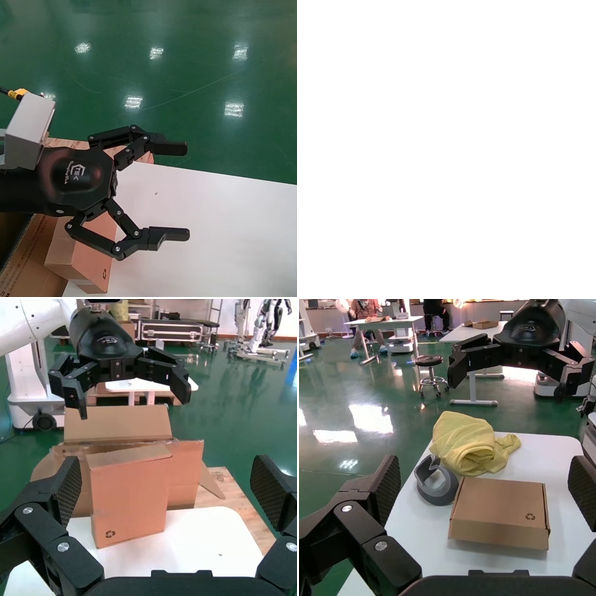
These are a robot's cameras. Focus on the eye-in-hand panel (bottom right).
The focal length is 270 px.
1. closer to camera: pixel (x=449, y=445) or the paler tan carton @ (x=499, y=512)?
a) the paler tan carton @ (x=499, y=512) b) pixel (x=449, y=445)
a
2. Say the depth of pixel (x=433, y=316).
a) 92.1 inches b) 175.7 inches
b
3. For pixel (x=329, y=526) and pixel (x=410, y=510), whose distance to the camera is larger?
a) pixel (x=410, y=510) b) pixel (x=329, y=526)
a
4. Where along the depth axis is pixel (x=352, y=489), counting from the camera?
a) 10.0 inches b) 1.3 inches c) 5.0 inches d) 2.5 inches
c
5. I want the depth gap: how far behind pixel (x=305, y=539) is pixel (x=411, y=496)?
a) 3.3 inches b) 25.4 inches c) 6.5 inches d) 12.8 inches
b
6. What is the Euclidean distance between pixel (x=305, y=539) and the paler tan carton @ (x=499, y=512)?
a) 13.7 inches b) 20.6 inches c) 9.1 inches
b
7. Can you estimate how far pixel (x=433, y=316) is from pixel (x=352, y=489)?
a) 190.9 inches b) 391.2 inches c) 93.2 inches d) 45.5 inches
a
